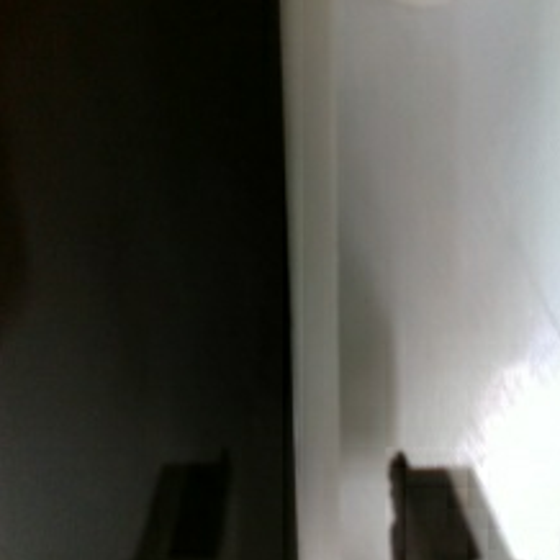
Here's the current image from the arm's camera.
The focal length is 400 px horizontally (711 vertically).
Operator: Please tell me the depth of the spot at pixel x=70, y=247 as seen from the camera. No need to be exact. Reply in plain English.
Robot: Its depth is about 9 centimetres.
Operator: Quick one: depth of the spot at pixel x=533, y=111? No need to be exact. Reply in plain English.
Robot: 9 centimetres, roughly.
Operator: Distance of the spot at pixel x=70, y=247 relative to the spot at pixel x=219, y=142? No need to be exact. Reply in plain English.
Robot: My estimate is 4 centimetres.
